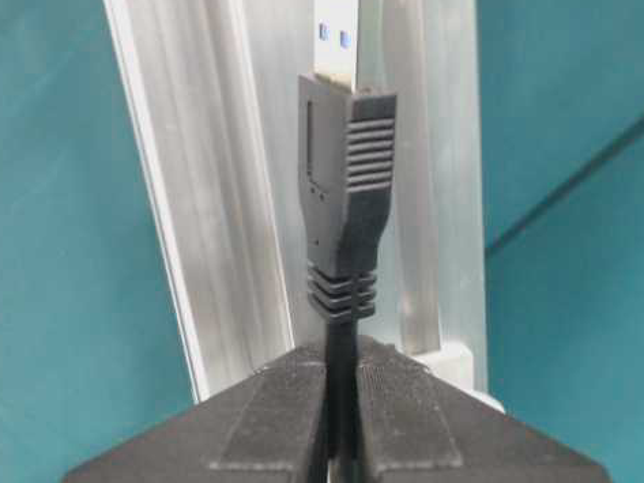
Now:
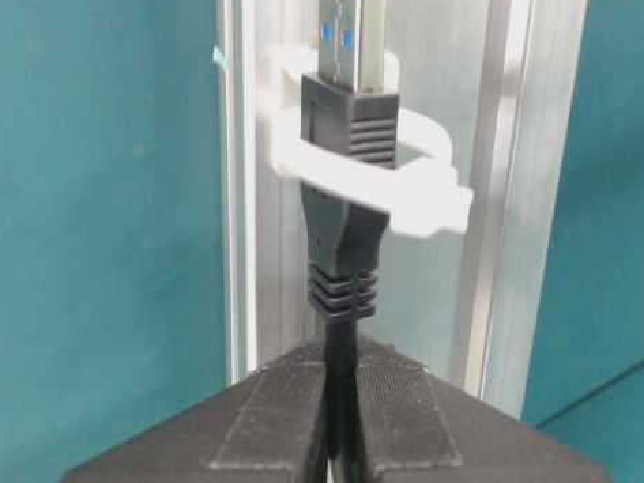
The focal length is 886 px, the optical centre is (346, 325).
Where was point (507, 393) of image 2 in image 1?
[461, 148]
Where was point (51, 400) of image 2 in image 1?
out of view
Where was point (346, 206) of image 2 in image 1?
moved
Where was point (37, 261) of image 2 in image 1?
out of view
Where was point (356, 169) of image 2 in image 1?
moved
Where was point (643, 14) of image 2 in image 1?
out of view
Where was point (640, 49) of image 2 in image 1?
out of view
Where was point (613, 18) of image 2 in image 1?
out of view
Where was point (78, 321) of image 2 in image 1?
out of view
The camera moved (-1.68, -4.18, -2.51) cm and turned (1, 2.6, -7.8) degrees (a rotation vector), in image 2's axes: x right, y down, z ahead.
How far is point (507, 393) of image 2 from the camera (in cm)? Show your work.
Match in image 1: (461, 148)
Lens distortion: small
With the camera's turn undone = (461, 148) rotated by (-1, -2.6, 7.8) degrees = (442, 179)
Shift in y = 179 − 393 = -214 px
Pixels from centre = 179 − 325 = -146 px
Depth = (focal length × move down − pixels from centre × move ahead) / shift = (886 × (-4.18) − (-146) × (-2.51)) / (-214) = (-3703.48 − 366.46) / (-214) = -4069.94 / (-214) = 19.0 cm
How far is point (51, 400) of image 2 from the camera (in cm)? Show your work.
Match in image 1: out of view, so can't triangulate
Depth by eye ≈ 19.3 cm
